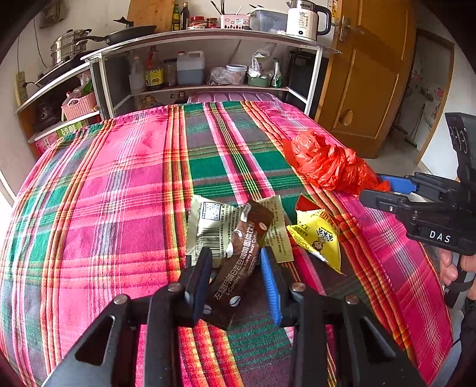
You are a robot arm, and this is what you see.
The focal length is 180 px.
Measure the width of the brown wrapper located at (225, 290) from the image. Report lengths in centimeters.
2.0 centimeters.
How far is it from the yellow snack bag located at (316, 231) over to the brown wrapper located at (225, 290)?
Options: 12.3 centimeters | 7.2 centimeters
7.2 centimeters
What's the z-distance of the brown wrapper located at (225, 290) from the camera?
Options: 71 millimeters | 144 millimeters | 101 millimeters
101 millimeters
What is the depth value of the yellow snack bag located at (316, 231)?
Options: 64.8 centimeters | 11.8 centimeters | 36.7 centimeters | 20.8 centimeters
11.8 centimeters
